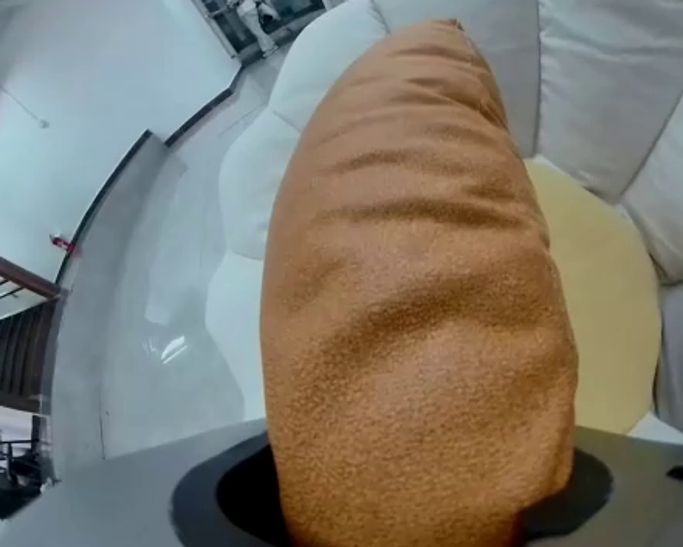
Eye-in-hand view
The spot at pixel column 593, row 216 has a depth from the camera of 14.1 centimeters.
Measured point to point, the spot at pixel column 581, row 273 and the spot at pixel column 240, row 178 are 40.1 centimeters apart.
The photo places the spot at pixel column 240, row 178 at a depth of 31.9 centimeters.
The photo places the spot at pixel column 247, row 343 at a depth of 28.5 centimeters.
The spot at pixel column 208, row 228 lies at a distance from the spot at pixel column 593, row 216 of about 114.1 centimeters.
The photo places the spot at pixel column 208, row 227 at a depth of 96.1 centimeters.
The camera is separated from the spot at pixel column 208, row 228 by 95.6 centimeters.
